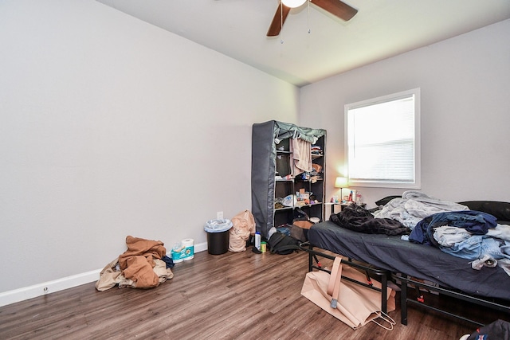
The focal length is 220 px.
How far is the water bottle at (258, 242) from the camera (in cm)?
312.9
